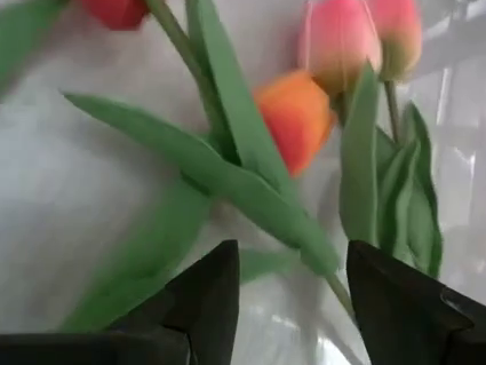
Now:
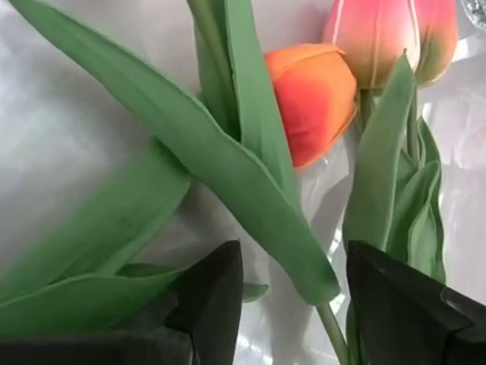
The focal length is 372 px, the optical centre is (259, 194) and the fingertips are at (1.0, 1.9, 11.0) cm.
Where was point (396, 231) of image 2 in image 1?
[384, 206]
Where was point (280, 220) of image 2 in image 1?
[284, 217]
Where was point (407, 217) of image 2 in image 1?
[396, 192]
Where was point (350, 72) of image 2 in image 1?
[322, 90]
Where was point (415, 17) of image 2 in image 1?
[374, 27]
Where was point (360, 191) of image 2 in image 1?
[348, 185]
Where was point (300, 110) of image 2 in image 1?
[286, 130]
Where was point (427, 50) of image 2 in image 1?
[390, 51]
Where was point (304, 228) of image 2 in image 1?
[305, 220]
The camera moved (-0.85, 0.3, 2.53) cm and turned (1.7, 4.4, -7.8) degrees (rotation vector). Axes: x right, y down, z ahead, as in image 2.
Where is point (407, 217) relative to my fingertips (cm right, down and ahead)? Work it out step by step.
In image 1: (396, 192)
Lens distortion: small
Without the rotation = (396, 192) rotated by (-1.7, -4.4, 7.8) degrees = (363, 219)
Shift in x = 363 - 407 = -44 px
Pixels from centre = 363 - 259 = 104 px
Depth = (focal length × move right - pixels from centre × move ahead) / shift = (372 × (-0.85) - 104 × 2.53) / (-44) = (-316.2 - 263.12) / (-44) = -579.32 / (-44) = 13.2 cm
Right of the camera = (x - centre x) × depth / focal length = (407 - 259) × 13.2 / 372 = 5.3 cm
Down from the camera = (y - centre y) × depth / focal length = (217 - 194) × 13.2 / 372 = 0.8 cm
From the fingertips = (right, down, depth) - fingertips = (5.3, 0.8, 13.2) - (1.0, 1.9, 11.0) = (4.3, -1.1, 2.2) cm
Would closing now pinch that exact spot? no
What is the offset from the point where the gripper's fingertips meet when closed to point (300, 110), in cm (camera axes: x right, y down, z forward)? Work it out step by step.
In image 1: (286, 130)
Lens distortion: small
Without the rotation = (286, 130) rotated by (-1.7, -4.4, 7.8) degrees = (265, 144)
Shift in x = 265 - 300 = -35 px
Pixels from centre = 265 - 259 = 6 px
Depth = (focal length × move right - pixels from centre × move ahead) / shift = (372 × (-0.85) - 6 × 2.53) / (-35) = (-316.2 - 15.18) / (-35) = -331.38 / (-35) = 9.5 cm
Right of the camera = (x - centre x) × depth / focal length = (300 - 259) × 9.5 / 372 = 1.0 cm
Down from the camera = (y - centre y) × depth / focal length = (110 - 194) × 9.5 / 372 = -2.1 cm
From the fingertips = (right, down, depth) - fingertips = (1.0, -2.1, 9.5) - (1.0, 1.9, 11.0) = (0.0, -4.0, -1.5) cm
Would closing now pinch that exact spot? no
